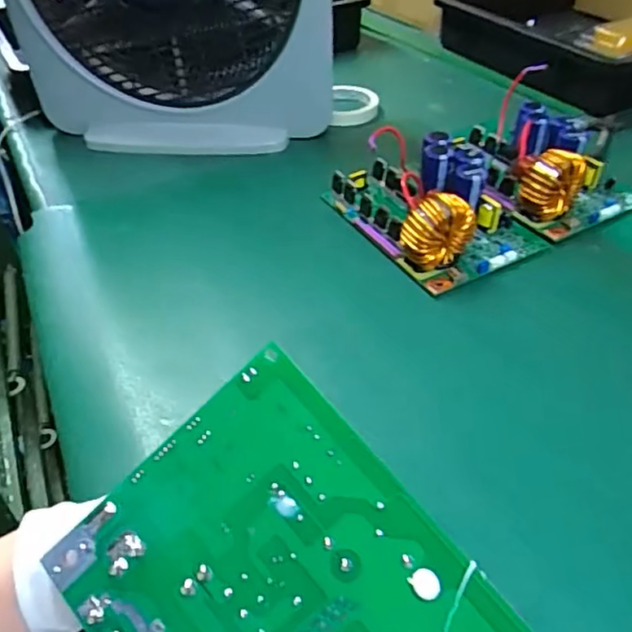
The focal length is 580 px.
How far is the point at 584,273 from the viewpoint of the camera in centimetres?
53.0

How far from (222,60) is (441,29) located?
1.426 feet

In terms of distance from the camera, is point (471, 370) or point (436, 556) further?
point (471, 370)

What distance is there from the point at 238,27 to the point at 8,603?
1.949ft

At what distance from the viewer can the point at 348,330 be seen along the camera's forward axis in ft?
1.604

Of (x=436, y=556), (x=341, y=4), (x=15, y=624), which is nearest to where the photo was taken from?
(x=436, y=556)

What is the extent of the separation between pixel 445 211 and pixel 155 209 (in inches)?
12.30

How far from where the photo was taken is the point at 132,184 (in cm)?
68.1

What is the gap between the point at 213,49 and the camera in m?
0.674

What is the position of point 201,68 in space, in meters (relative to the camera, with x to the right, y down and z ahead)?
(-0.136, -0.296, 0.693)

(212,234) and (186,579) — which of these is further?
(212,234)

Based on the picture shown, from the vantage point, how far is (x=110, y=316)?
1.644 feet

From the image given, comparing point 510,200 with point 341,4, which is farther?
point 341,4

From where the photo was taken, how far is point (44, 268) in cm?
55.2

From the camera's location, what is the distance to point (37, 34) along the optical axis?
66.5 cm

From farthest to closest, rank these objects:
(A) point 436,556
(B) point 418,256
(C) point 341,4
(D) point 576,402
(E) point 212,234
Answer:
(C) point 341,4 > (E) point 212,234 > (B) point 418,256 > (D) point 576,402 > (A) point 436,556

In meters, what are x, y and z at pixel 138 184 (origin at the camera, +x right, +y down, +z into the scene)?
(-0.208, -0.154, 0.679)

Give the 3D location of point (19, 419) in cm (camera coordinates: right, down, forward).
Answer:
(-44.0, 15.4, 86.3)

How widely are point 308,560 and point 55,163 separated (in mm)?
644

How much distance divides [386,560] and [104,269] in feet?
1.378

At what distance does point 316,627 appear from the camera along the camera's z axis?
224 mm

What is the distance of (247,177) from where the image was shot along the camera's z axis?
26.19 inches

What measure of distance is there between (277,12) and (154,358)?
41.7 centimetres
